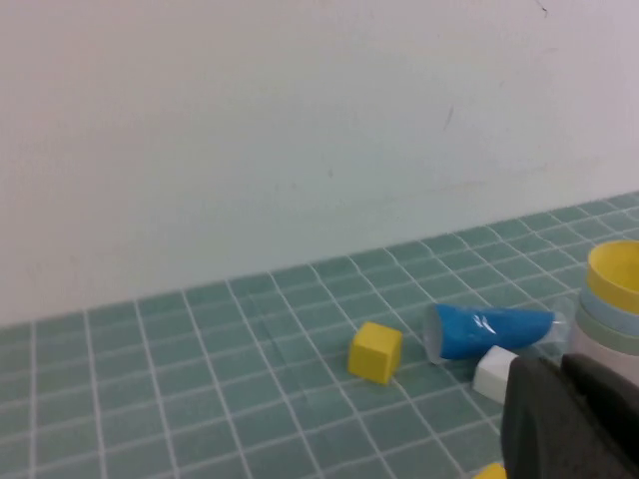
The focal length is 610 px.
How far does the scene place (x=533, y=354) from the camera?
56.0 cm

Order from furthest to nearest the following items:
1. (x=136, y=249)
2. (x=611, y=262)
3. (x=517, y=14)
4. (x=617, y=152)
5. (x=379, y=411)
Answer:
1. (x=617, y=152)
2. (x=517, y=14)
3. (x=136, y=249)
4. (x=379, y=411)
5. (x=611, y=262)

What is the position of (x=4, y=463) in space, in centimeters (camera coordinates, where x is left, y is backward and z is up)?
(23.2, -44.6, -15.9)

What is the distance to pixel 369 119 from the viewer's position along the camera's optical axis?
654 millimetres

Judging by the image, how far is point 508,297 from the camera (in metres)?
0.646

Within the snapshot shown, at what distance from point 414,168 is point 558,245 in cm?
20.6

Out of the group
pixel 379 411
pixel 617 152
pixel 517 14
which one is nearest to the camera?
pixel 379 411

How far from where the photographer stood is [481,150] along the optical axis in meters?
0.738

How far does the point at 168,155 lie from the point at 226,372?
213 mm

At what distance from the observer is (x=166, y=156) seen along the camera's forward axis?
22.92 inches

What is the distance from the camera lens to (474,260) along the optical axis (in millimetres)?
714

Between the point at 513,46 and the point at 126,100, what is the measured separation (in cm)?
42.4

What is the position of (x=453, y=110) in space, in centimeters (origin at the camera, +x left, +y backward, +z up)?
(-15.0, -69.3, 15.5)

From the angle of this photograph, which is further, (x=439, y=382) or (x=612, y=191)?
(x=612, y=191)

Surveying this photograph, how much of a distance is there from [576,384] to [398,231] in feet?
2.132

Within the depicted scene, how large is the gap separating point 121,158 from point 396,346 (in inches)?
12.00

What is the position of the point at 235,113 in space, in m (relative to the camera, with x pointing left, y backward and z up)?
(0.084, -0.589, 0.129)

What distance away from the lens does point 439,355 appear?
531 mm

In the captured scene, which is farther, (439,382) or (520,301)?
(520,301)

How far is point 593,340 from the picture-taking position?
445 millimetres

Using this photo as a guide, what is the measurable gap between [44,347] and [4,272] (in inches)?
3.16

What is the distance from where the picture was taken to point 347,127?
0.648 m
